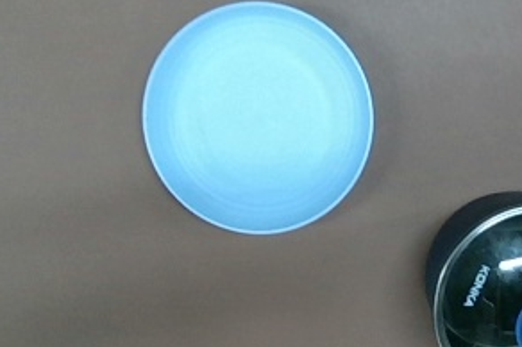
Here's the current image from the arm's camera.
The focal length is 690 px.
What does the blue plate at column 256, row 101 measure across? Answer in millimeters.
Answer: It's about 199 mm across.
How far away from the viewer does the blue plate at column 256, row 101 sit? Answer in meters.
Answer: It's about 0.616 m away.
